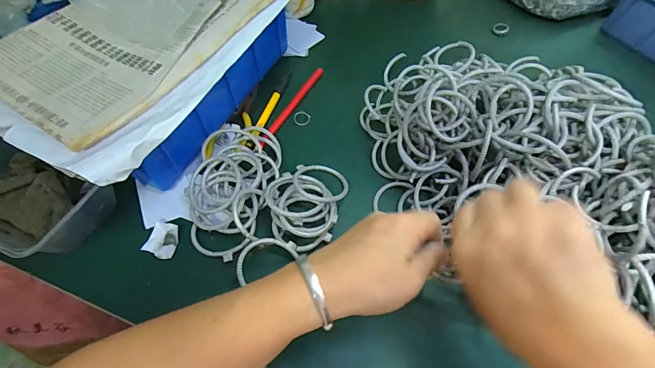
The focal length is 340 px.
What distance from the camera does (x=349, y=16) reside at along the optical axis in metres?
0.543

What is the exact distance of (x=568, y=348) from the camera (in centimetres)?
17.0

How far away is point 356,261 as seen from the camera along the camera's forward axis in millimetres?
224

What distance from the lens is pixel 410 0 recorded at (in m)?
0.563

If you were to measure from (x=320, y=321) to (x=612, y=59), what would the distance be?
1.978 feet

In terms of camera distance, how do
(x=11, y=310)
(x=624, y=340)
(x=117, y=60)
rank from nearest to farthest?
(x=624, y=340) < (x=117, y=60) < (x=11, y=310)

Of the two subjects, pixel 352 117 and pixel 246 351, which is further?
pixel 352 117

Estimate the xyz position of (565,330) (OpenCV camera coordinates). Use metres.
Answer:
(0.120, 0.074, 0.173)

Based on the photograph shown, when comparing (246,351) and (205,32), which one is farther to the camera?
(205,32)

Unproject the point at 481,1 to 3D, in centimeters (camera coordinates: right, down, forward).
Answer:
(25.6, -30.3, 56.8)

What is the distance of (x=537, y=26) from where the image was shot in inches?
21.38

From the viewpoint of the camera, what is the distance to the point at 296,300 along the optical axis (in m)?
0.216

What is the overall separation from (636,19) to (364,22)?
0.394m

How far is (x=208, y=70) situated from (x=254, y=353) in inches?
9.98

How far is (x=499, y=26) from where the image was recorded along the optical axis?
0.528m

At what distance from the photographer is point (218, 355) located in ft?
0.687

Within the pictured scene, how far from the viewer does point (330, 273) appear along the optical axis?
221 millimetres

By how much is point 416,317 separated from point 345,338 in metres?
0.068

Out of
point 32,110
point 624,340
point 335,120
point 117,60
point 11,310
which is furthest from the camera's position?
point 11,310

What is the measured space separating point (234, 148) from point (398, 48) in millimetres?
293

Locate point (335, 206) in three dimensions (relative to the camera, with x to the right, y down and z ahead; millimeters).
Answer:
(9, 24, 365)

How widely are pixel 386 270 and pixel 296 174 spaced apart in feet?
0.575

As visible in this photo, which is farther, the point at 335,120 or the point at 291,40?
the point at 291,40
